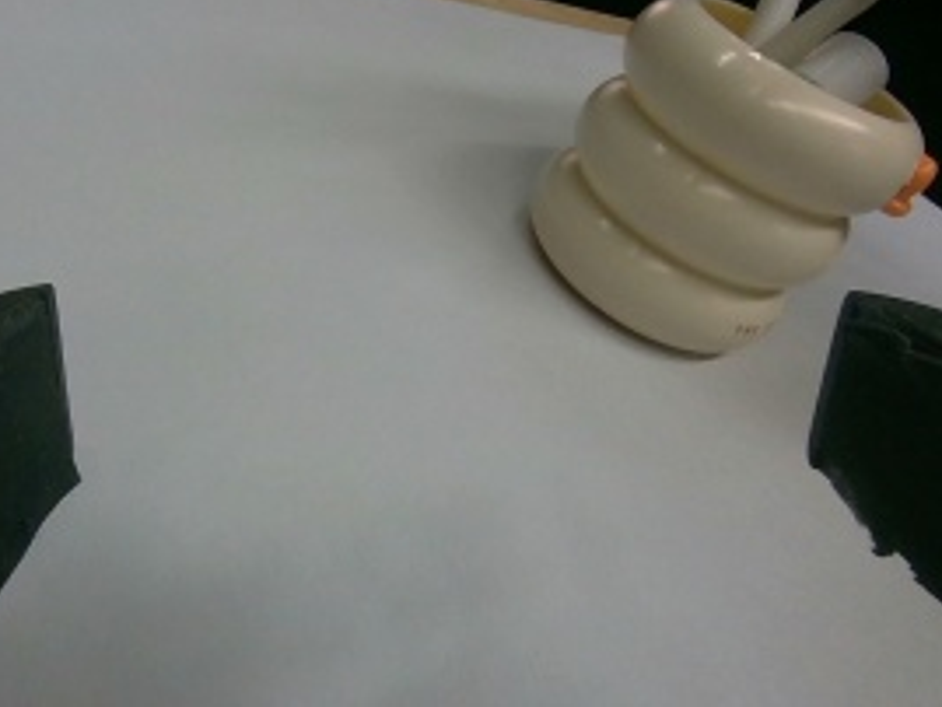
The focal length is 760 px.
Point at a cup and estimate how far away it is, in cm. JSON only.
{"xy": [723, 197], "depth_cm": 23.7}
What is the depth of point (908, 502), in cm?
7.2
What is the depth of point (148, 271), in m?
0.21
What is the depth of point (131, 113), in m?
0.26
